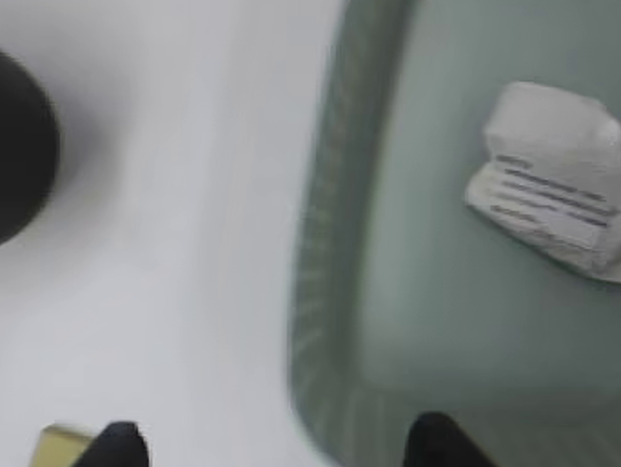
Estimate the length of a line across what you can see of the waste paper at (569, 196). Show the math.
Actual span ≈ 5.0 cm
Edge pixels: (538, 249), (616, 119)
Span in the image = √((616 - 538)² + (249 - 119)²) = 152 px
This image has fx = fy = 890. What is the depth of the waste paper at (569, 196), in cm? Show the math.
Depth = focal length · actual span / span in the image = 890 · 5.0 / 152 = 29.3 cm
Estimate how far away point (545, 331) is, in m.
0.328
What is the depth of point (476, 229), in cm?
32.7
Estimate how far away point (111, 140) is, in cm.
32.9
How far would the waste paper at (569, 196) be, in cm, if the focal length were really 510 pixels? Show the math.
Depth = focal length · actual span / span in the image = 510 · 5.0 / 152 = 16.8 cm
